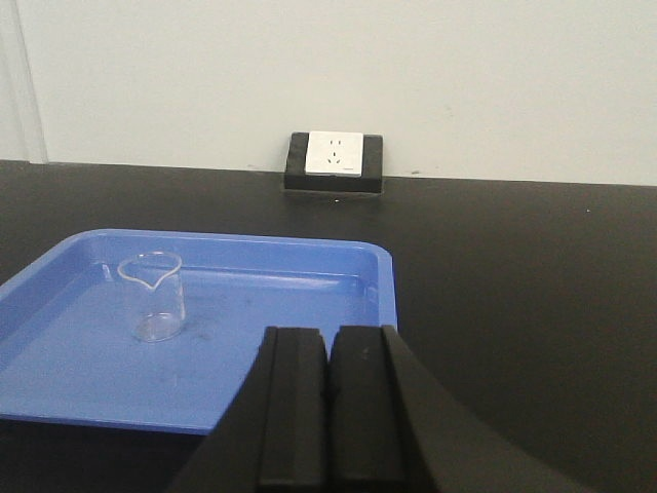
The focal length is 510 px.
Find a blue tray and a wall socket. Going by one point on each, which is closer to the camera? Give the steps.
Blue tray: at (74, 367), depth ≈ 39.0 cm
Wall socket: at (334, 154), depth ≈ 78.2 cm
Depths: 39.0 < 78.2
Closer to the camera: blue tray
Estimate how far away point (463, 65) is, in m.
0.770
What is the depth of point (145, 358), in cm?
40.0
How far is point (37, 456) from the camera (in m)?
0.315
